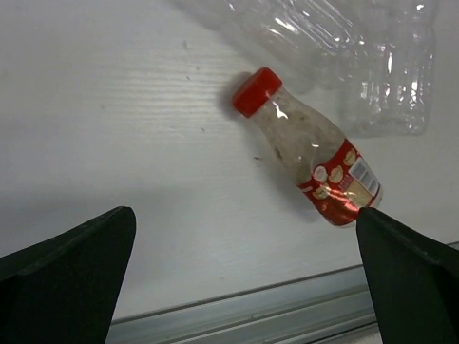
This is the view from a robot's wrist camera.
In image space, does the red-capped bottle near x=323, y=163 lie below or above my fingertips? above
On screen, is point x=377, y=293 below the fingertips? yes
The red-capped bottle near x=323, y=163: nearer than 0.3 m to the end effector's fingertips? yes
